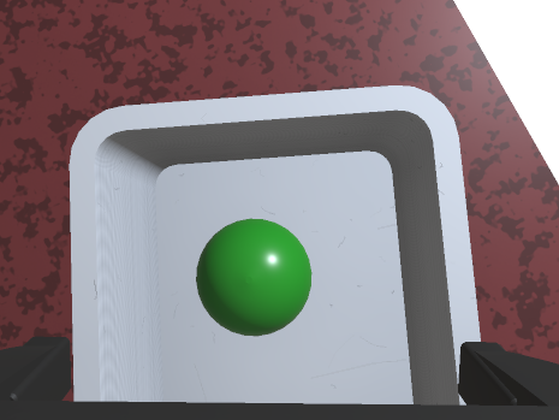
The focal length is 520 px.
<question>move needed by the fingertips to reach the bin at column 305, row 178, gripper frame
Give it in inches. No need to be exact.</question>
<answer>right by 1, up by 1 and forward by 3</answer>
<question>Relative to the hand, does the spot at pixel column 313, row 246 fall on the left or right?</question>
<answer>right</answer>
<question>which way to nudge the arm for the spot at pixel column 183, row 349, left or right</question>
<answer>left</answer>
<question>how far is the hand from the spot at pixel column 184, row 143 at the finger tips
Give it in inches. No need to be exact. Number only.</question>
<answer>3</answer>
